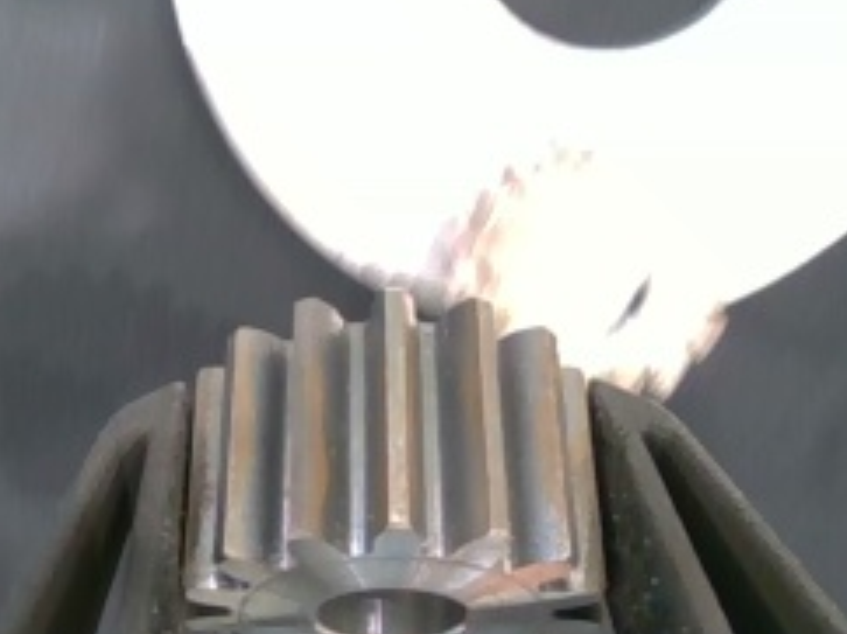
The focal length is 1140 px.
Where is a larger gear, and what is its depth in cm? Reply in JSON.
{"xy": [390, 520], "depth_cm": 9.9}
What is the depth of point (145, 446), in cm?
10.8
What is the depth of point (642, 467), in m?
0.100
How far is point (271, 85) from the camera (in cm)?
18.8
